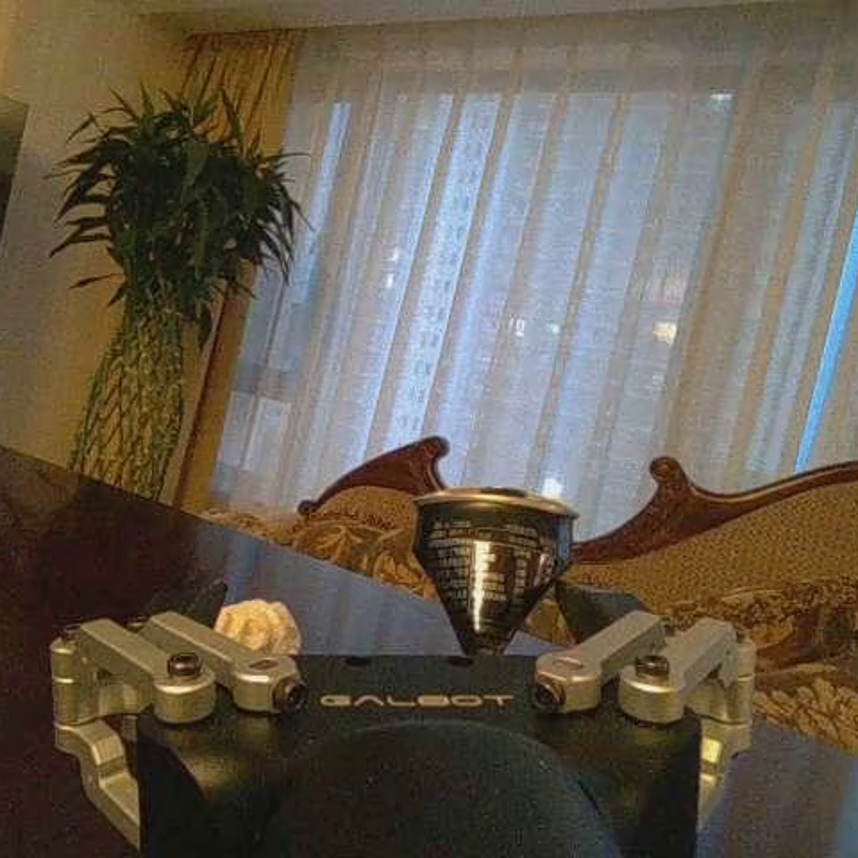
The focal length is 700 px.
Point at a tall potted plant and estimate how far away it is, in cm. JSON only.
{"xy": [190, 206], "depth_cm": 203.1}
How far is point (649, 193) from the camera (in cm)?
221.2
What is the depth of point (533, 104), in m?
2.406
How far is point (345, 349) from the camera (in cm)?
267.5
